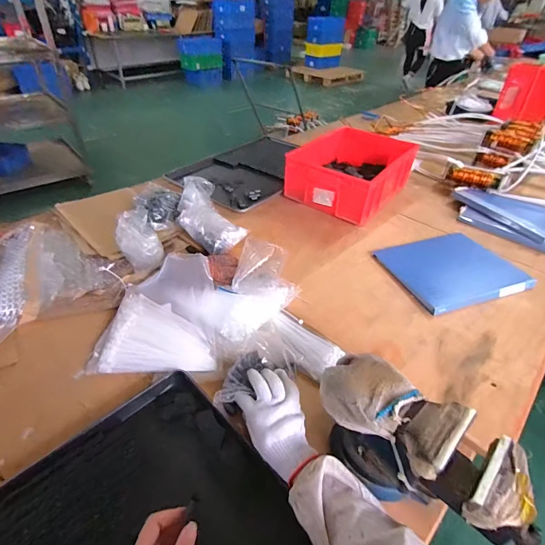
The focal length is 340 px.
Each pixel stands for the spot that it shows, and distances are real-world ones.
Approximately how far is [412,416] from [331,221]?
686 mm

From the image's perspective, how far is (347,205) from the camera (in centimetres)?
102.1

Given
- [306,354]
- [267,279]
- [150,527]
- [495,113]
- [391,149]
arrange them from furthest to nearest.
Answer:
[495,113], [391,149], [267,279], [306,354], [150,527]

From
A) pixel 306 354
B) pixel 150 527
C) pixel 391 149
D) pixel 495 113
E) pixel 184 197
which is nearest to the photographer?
pixel 150 527

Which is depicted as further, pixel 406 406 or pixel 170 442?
pixel 170 442

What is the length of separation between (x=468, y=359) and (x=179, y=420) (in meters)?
0.551

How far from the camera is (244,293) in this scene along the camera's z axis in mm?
741

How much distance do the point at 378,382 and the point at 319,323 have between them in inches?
9.70

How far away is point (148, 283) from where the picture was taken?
748 mm

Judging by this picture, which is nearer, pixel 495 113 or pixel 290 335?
pixel 290 335

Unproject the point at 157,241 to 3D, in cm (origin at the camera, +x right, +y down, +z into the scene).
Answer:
(-27.5, -7.4, 80.5)

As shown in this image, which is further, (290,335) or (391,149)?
(391,149)

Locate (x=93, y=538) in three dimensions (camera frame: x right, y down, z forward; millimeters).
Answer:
(-234, 346, 446)

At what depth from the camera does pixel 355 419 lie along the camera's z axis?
0.459 m

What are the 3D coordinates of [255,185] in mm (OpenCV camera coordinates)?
(-62, -309, 1198)

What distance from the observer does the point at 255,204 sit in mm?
1097

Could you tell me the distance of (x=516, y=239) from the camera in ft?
3.345

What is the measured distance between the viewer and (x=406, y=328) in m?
0.727

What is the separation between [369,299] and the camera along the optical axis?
785 mm

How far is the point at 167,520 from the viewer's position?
0.390m

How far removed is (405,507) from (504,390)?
0.293 meters

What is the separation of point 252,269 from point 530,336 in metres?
0.607

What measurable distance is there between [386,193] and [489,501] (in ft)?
3.105
